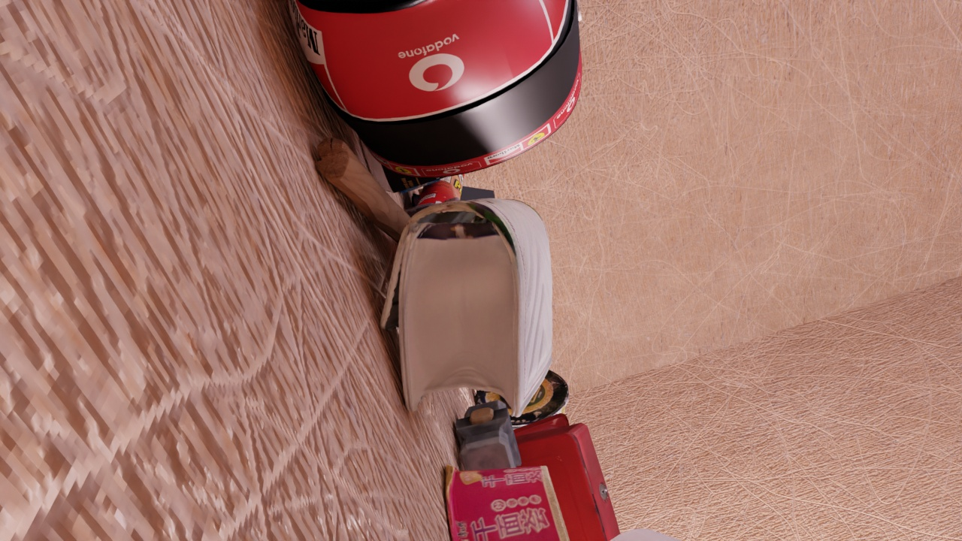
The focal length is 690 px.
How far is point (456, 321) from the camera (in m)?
0.465
